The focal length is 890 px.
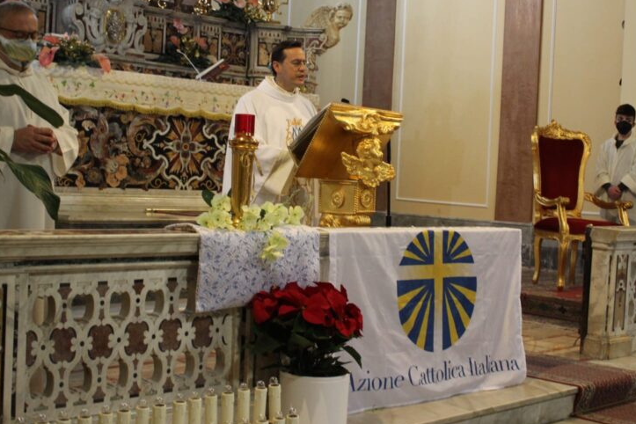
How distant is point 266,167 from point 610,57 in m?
4.91

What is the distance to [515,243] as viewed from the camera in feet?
14.5

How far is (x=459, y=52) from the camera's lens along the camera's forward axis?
9668 millimetres

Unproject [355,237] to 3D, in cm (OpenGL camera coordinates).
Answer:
(16, -11, -377)

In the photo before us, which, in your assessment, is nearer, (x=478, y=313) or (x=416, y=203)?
(x=478, y=313)

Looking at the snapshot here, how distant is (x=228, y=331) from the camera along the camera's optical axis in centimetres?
348

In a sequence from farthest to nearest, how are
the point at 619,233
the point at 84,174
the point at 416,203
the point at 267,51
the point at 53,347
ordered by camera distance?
the point at 416,203 > the point at 267,51 > the point at 84,174 > the point at 619,233 > the point at 53,347

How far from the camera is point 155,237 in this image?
125 inches

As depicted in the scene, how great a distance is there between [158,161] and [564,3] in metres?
4.44

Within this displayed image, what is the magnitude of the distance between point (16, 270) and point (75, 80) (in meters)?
3.54

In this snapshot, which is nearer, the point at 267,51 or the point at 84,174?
the point at 84,174

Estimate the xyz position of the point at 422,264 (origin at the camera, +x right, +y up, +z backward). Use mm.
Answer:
(471, -236, -3998)

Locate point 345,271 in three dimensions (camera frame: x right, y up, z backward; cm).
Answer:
(12, -25, -374)

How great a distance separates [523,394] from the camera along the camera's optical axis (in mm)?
4287

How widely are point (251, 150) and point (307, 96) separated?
379 centimetres

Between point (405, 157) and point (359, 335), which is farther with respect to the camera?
point (405, 157)

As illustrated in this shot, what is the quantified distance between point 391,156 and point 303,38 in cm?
278

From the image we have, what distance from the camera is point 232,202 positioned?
11.5ft

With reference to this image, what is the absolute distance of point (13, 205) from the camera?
4058 millimetres

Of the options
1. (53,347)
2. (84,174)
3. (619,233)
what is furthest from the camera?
(84,174)

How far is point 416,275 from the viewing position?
13.0ft

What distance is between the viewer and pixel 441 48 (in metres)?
9.89

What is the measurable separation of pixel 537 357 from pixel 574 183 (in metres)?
2.57
